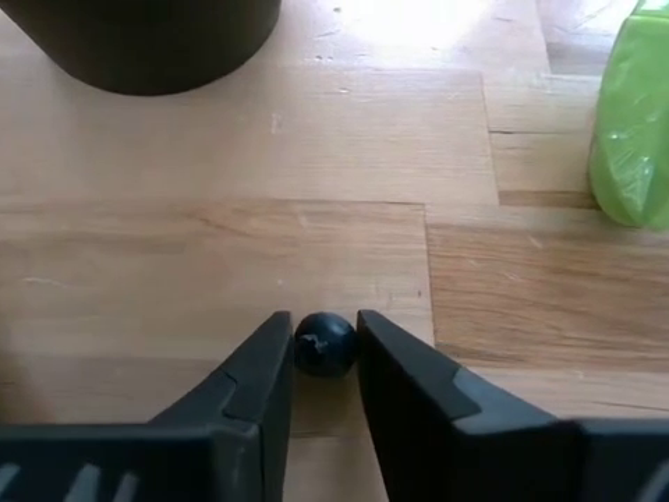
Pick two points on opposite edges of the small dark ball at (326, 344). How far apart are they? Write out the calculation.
Actual size ≈ 1.5 cm
Endpoints: (326, 313), (326, 377)
Apparent size = 377 − 313 = 64 px
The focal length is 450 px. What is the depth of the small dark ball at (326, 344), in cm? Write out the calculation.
Depth = focal length × actual size ÷ apparent size = 450 × 1.5 ÷ 64 = 10.5 cm
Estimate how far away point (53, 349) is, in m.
0.11
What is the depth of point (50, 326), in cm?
11.3
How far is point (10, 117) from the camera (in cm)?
13.4
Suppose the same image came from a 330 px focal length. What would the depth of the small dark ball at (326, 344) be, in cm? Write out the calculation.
Depth = focal length × actual size ÷ apparent size = 330 × 1.5 ÷ 64 = 7.7 cm
